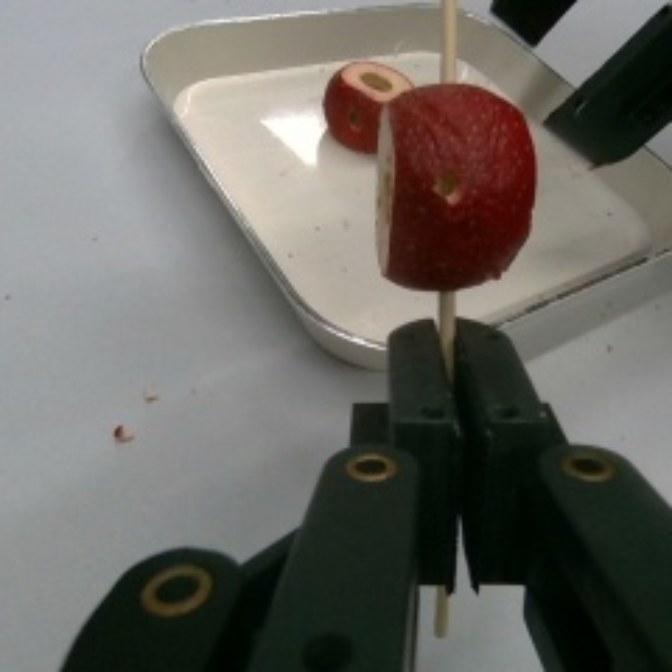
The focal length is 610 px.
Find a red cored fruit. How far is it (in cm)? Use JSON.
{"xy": [457, 161], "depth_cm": 7.9}
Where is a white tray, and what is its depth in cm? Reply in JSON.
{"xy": [239, 71], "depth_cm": 22.1}
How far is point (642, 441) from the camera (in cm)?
16.1
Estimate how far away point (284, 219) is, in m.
0.18
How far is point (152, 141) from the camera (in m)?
0.19
